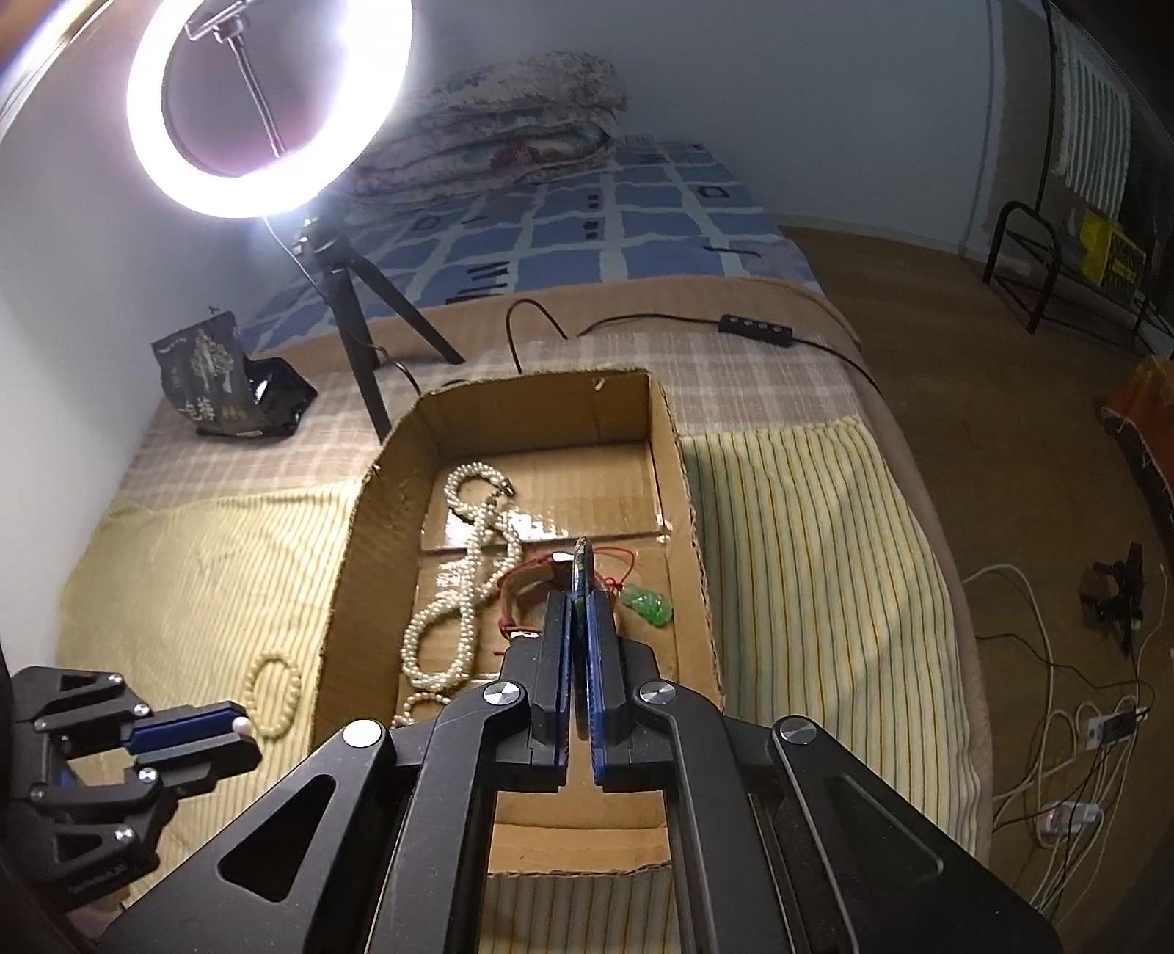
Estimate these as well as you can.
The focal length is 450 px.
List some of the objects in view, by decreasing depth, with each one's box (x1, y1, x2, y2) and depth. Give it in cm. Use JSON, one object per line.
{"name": "cardboard box", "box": [314, 371, 721, 872], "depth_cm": 30.5}
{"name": "white pearl necklace", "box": [393, 462, 522, 727], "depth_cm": 27.4}

